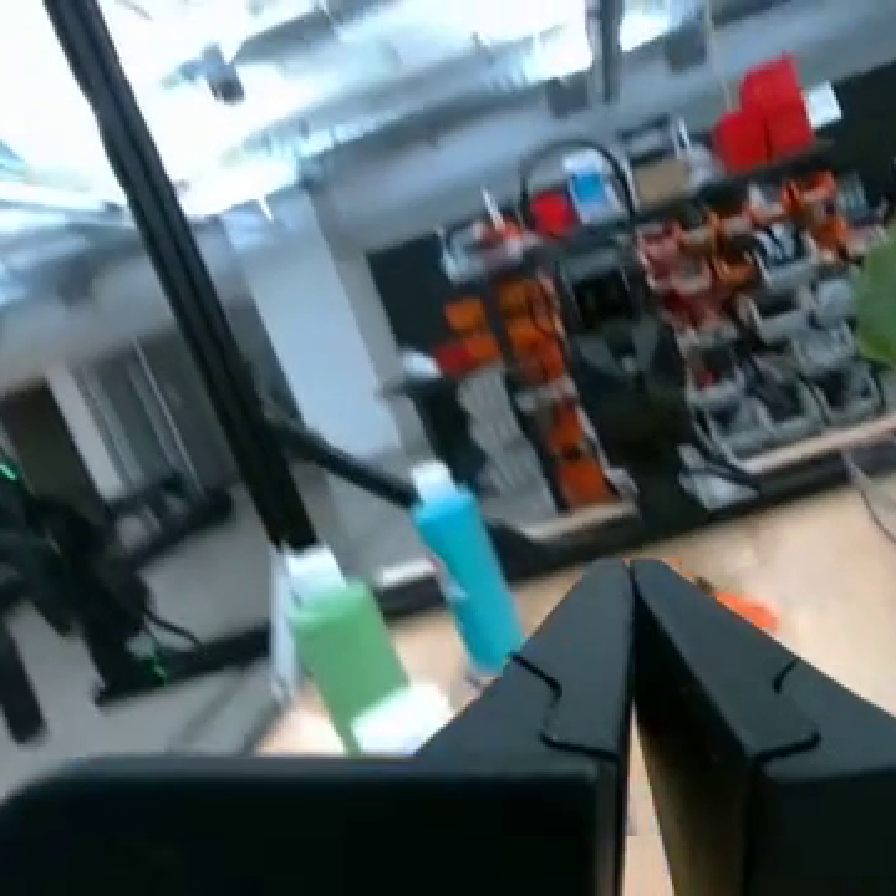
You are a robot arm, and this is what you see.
### How far must I translate sideways so my jaws align with the green bottle in cm? A rough figure will do.
left: 12 centimetres

### For the hand to aim right at the green bottle, up or down according to its camera?
down

### What is the distance between the camera and the green bottle in cm? A rough figure will do.
45 centimetres

